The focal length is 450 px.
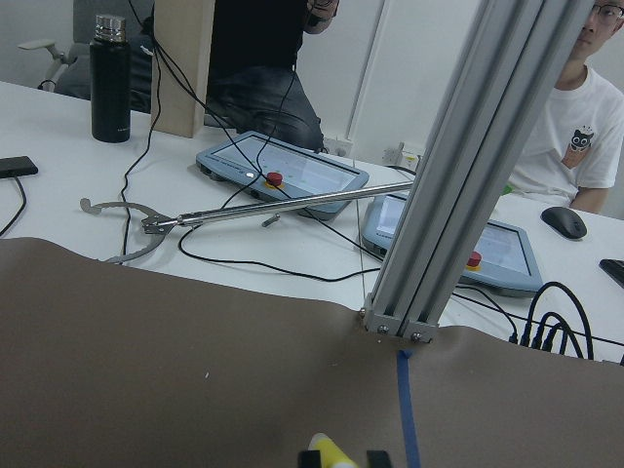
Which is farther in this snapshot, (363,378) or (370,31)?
(370,31)

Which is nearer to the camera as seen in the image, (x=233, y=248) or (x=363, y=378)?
(x=363, y=378)

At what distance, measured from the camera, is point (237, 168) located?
2.785 feet

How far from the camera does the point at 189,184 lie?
814 mm

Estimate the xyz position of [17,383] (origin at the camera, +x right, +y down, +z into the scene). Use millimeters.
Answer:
(-202, 101, 308)

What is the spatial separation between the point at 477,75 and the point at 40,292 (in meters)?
0.39

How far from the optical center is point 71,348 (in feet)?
1.12

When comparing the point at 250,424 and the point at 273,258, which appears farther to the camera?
the point at 273,258

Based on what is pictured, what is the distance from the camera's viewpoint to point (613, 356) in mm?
661

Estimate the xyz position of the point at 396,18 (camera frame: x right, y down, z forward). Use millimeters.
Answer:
(373, -964, 2001)

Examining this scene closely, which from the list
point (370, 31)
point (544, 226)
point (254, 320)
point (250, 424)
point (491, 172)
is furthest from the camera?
point (370, 31)

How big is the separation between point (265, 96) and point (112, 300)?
912mm

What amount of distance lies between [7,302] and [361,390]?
0.30 meters

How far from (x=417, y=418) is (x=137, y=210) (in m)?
0.52

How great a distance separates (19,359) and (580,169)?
1534 millimetres

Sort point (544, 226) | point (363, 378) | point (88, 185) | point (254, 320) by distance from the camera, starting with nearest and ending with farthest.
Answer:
point (363, 378) → point (254, 320) → point (88, 185) → point (544, 226)

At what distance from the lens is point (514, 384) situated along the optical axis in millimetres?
415

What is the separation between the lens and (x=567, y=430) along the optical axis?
0.38 m

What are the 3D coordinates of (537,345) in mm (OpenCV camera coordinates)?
(282, 137, 564)

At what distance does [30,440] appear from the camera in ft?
0.92

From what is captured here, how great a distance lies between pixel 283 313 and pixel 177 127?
0.68 m

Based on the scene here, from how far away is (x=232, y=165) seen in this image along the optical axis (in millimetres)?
856

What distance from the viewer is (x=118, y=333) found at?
0.36 meters
